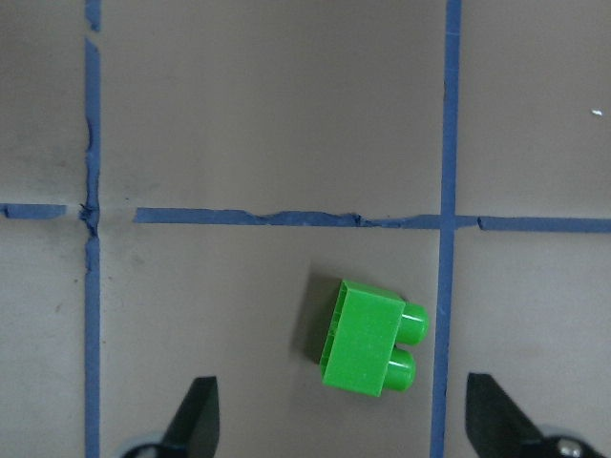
### Quick one: depth of the surface at <160, 178>? No need to be exact. Tell me briefly.
0.29 metres.

### From the surface at <467, 316>, how far is the surface at <160, 178>? No need to be exact. Tell me briefly.
Roughly 0.23 metres in a straight line.

### 0.2 metres: is the surface at <31, 246> farther than that from the camera? Return a boolean.
true

